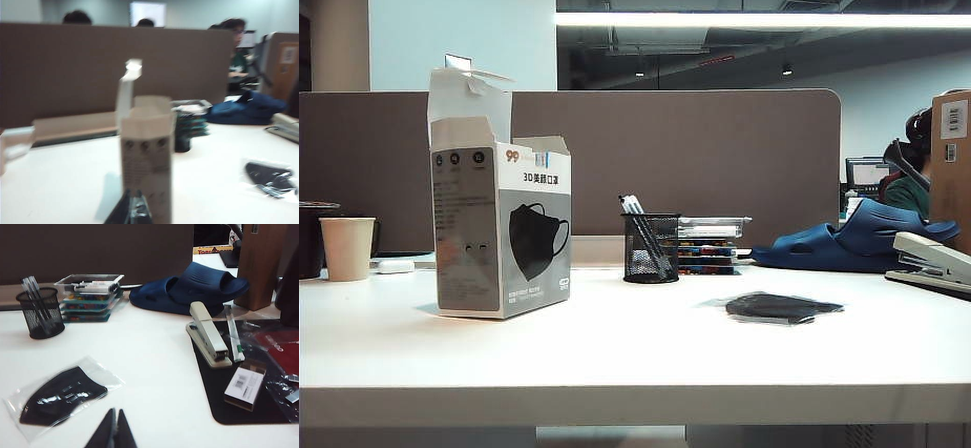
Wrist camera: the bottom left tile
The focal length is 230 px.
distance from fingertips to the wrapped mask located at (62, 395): 30.9 cm
